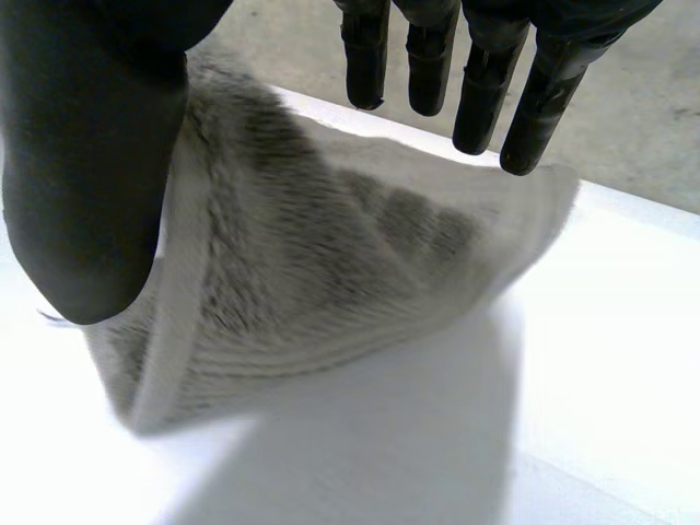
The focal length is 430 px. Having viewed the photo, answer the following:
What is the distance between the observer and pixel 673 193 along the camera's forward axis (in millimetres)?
551

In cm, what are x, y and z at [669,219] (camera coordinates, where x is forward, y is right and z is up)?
(51.2, 38.9, 4.8)

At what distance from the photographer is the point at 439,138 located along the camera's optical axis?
62.1 centimetres

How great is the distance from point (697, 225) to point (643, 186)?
8.2 cm

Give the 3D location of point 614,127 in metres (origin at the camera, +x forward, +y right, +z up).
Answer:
(0.551, 0.346, 0.170)

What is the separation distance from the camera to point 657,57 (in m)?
0.509

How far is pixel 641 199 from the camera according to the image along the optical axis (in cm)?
54.8

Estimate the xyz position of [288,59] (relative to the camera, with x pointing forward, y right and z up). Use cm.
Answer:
(70.1, -9.5, 32.6)

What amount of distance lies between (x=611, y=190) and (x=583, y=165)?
0.051 metres

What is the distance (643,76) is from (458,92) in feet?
0.727

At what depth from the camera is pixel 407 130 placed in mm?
627

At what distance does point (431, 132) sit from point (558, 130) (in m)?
0.171

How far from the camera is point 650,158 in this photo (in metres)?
0.548

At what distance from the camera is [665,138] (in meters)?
0.534

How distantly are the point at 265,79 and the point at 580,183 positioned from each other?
51.9 cm

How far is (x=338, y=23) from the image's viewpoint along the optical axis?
2.124 feet

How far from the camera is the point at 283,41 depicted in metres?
0.694
